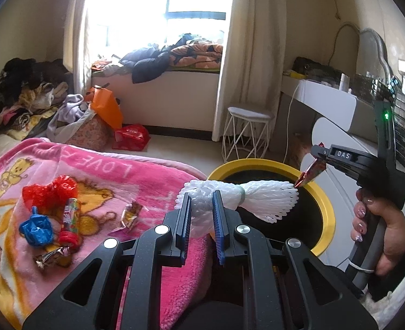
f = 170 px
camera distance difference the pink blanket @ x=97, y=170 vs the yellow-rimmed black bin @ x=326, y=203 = 65 mm
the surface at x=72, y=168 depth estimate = 312 mm
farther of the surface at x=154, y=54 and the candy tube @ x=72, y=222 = the surface at x=154, y=54
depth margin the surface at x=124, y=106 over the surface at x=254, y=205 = 1316 mm
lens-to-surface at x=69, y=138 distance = 1022 mm
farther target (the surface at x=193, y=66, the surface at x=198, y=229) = the surface at x=193, y=66
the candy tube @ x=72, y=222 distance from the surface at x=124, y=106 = 1564 mm
